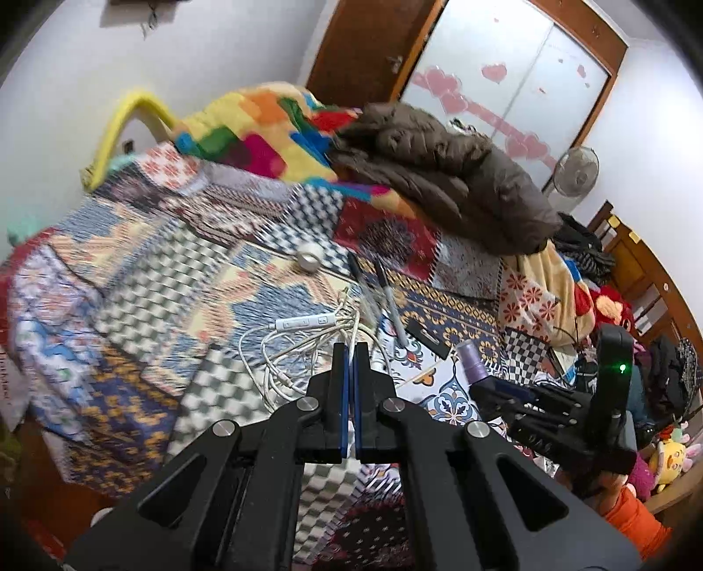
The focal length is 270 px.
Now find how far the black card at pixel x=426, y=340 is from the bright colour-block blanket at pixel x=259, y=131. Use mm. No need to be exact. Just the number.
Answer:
579
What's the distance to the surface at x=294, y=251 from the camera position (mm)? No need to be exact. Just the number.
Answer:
396
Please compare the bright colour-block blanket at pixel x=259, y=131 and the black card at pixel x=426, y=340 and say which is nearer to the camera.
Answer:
black card
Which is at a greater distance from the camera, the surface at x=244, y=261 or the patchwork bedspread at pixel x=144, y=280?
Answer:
surface at x=244, y=261
